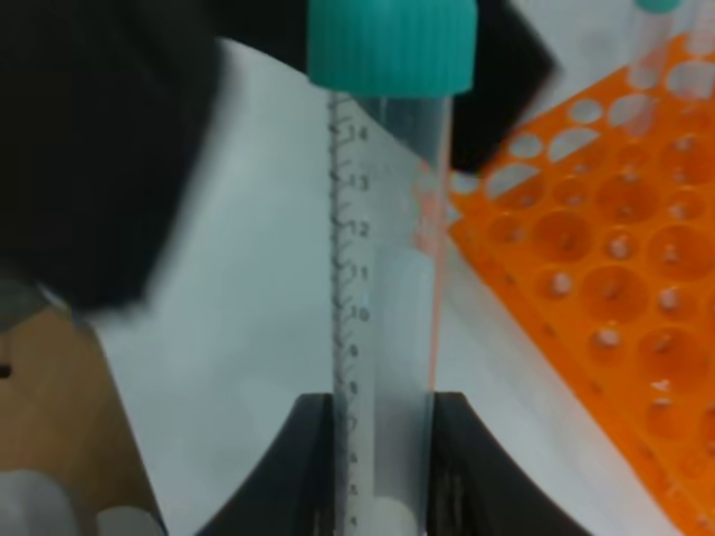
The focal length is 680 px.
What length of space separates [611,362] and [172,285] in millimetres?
258

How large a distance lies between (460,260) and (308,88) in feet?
0.566

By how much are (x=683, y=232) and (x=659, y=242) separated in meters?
0.012

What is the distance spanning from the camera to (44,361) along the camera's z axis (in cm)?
130.1

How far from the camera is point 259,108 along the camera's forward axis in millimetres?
470

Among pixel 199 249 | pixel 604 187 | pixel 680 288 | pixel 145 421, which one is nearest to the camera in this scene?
pixel 145 421

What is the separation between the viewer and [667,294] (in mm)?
309

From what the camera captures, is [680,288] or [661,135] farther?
[661,135]

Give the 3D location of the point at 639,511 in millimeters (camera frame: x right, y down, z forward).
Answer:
(40, 34, 97)

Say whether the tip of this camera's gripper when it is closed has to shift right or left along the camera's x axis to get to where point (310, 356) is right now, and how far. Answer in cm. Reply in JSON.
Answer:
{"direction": "left", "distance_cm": 3.0}

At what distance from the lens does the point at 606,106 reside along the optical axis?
0.358 meters

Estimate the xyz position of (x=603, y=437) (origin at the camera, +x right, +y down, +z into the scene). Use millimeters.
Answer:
(38, 26, 108)

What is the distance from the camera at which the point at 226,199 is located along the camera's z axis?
441 mm

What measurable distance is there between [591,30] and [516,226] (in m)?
0.186

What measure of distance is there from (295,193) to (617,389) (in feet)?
0.752

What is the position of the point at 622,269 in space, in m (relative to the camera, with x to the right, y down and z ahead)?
(0.123, 0.000, 0.321)

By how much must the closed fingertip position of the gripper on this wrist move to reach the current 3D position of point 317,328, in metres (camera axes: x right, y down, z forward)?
(-0.026, 0.004, 0.266)

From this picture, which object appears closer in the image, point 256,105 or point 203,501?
point 203,501

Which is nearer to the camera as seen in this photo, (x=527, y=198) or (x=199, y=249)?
(x=527, y=198)

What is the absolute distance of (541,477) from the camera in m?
0.324

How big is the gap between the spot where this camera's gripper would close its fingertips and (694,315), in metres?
0.229

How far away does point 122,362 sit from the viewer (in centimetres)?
40.2

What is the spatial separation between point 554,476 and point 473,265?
11.6 centimetres

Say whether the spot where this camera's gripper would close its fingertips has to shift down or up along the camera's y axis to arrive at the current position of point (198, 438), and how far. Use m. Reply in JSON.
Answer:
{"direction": "down", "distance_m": 0.062}

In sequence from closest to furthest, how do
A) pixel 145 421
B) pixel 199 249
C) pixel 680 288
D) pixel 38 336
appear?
pixel 145 421
pixel 680 288
pixel 199 249
pixel 38 336

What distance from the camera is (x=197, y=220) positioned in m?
0.437

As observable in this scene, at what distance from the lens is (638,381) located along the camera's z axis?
0.289 m
